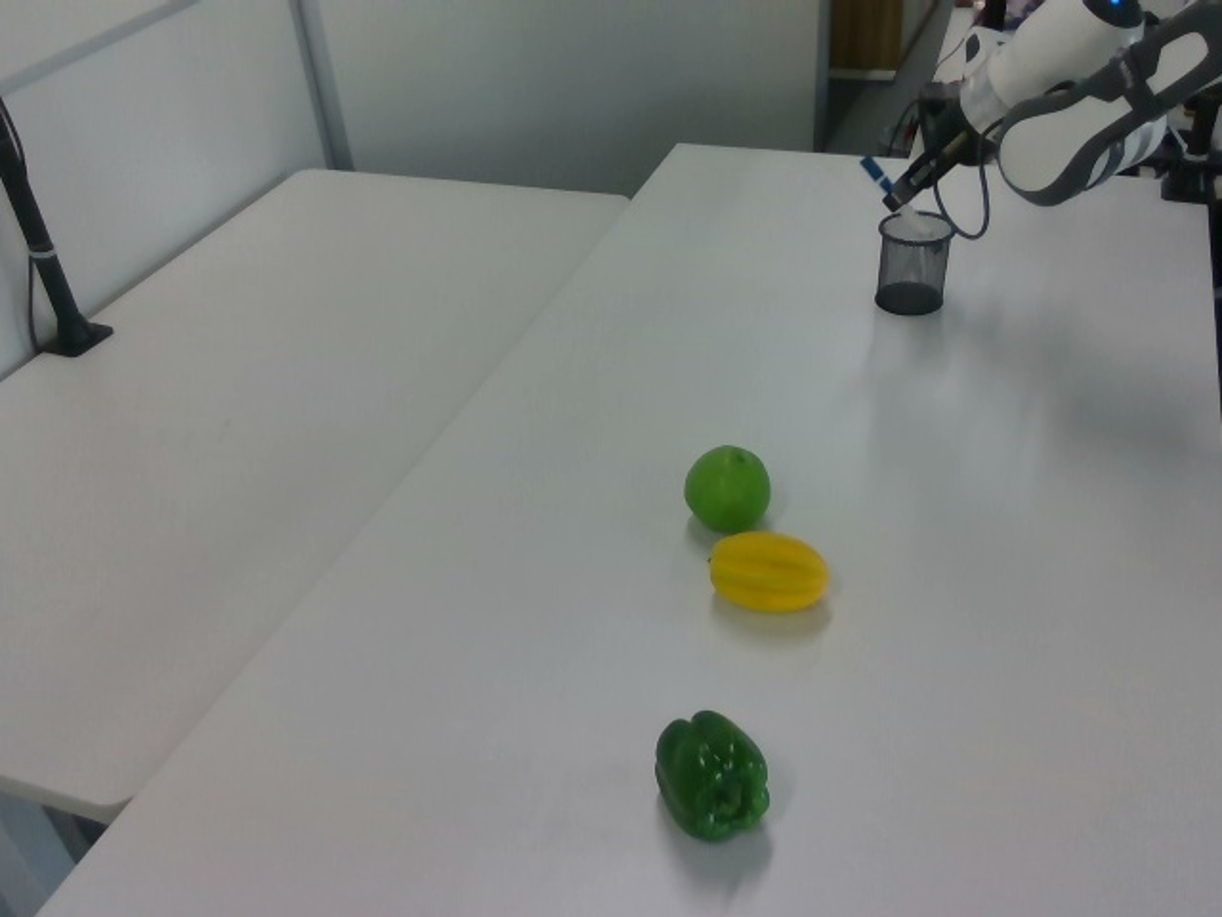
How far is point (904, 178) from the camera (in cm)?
129.3
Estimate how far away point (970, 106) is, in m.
1.208
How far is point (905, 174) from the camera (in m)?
1.290
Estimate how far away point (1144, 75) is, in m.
0.982
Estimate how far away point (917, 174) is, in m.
1.288
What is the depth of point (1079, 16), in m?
1.076
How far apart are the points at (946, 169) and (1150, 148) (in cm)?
23.3
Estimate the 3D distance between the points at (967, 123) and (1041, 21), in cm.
14.1
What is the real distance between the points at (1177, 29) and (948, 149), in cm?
32.4
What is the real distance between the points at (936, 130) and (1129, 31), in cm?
23.4
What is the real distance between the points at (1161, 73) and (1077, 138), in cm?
8.9
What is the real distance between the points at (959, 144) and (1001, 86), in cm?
9.0
